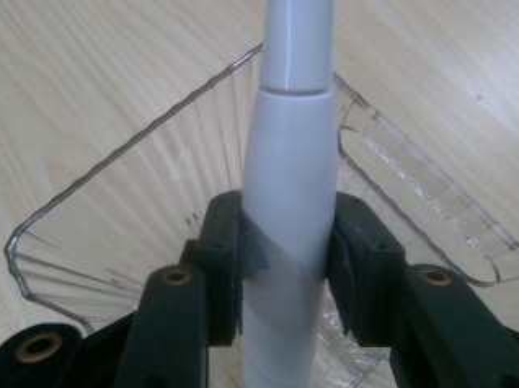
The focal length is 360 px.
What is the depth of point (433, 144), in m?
0.22
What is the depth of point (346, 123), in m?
0.23
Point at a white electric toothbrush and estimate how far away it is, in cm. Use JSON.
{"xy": [291, 167], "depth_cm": 7.8}
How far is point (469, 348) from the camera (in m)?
0.05
